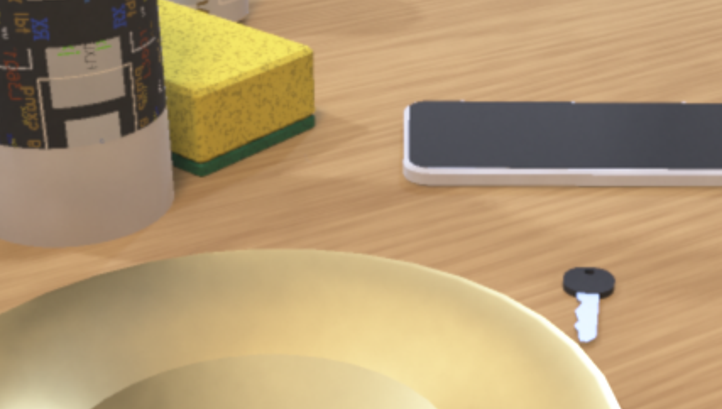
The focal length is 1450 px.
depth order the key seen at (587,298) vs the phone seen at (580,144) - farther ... the phone
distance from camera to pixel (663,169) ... 0.58 meters
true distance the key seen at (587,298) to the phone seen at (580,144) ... 0.12 meters
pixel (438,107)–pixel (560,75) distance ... 0.08 meters
